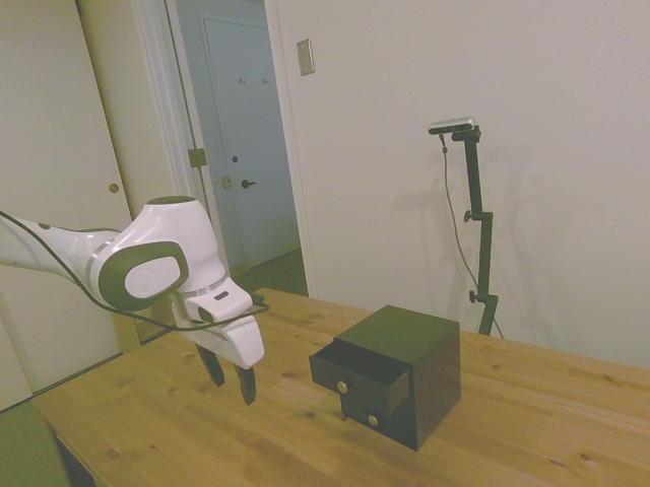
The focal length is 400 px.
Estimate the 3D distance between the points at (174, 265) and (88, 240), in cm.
13.1
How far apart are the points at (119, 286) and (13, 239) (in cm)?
14.6
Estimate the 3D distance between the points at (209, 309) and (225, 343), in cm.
6.6
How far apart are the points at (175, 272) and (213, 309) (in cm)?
7.4
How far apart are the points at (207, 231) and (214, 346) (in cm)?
18.2
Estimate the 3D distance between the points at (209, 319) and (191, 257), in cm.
8.9
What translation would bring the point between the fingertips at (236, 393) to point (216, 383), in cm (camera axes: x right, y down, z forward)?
-3.7, -1.1, 1.7
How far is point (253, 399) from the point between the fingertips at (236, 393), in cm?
4.9
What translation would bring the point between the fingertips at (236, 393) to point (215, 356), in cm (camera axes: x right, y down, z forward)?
-3.7, -5.9, 1.0
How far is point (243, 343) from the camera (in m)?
0.556
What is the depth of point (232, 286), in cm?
58.9
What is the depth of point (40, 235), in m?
0.510
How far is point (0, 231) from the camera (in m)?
0.472
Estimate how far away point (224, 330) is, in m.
0.550
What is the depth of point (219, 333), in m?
0.589
